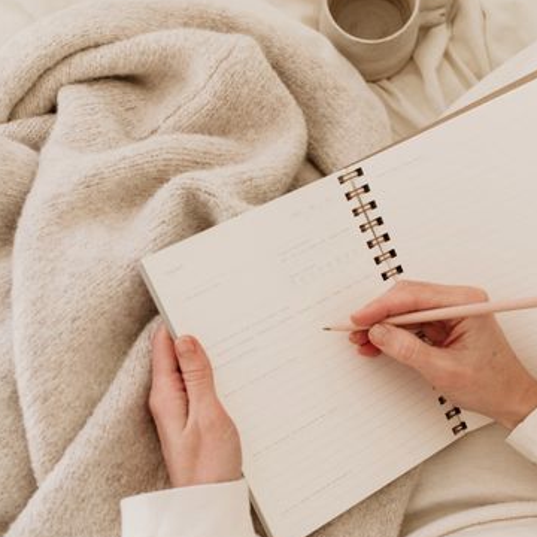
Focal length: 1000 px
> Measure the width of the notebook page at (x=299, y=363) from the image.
Roughly 0.139 metres
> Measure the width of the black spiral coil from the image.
Roughly 0.016 metres
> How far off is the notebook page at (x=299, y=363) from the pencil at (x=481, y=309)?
Roughly 0.134 metres
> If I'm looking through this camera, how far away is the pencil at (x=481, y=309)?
Roughly 0.628 metres
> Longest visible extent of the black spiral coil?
Roughly 0.204 metres
